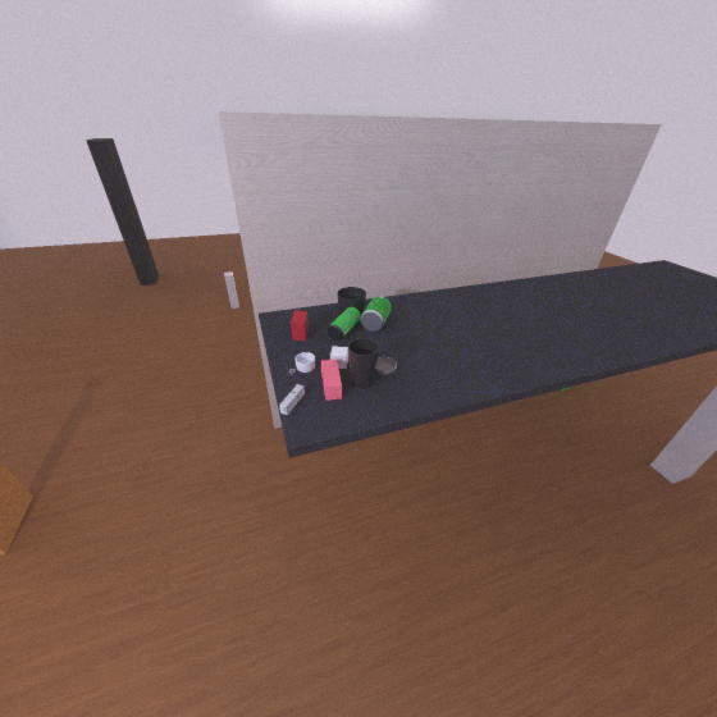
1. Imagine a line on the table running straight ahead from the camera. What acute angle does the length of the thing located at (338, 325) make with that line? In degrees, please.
23
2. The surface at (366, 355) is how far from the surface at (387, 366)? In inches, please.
6.2
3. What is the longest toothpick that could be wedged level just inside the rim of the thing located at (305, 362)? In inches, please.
1.9
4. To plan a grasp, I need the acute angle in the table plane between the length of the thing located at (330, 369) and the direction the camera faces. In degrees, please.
11
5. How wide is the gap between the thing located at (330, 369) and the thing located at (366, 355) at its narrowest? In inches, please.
1.1
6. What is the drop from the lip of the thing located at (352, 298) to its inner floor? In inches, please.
2.6
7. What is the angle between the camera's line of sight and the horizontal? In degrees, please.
36
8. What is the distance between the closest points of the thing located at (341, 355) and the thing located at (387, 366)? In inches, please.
2.7
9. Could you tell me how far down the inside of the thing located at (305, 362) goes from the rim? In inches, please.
0.9
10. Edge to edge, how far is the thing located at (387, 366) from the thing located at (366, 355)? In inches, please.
0.8
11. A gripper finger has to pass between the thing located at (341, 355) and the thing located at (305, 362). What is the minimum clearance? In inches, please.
1.6
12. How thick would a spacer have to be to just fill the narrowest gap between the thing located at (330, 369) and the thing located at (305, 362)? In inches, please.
1.1
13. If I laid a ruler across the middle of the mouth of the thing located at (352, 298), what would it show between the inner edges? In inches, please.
3.7
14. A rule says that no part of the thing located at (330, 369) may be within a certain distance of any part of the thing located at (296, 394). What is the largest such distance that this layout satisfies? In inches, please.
1.9
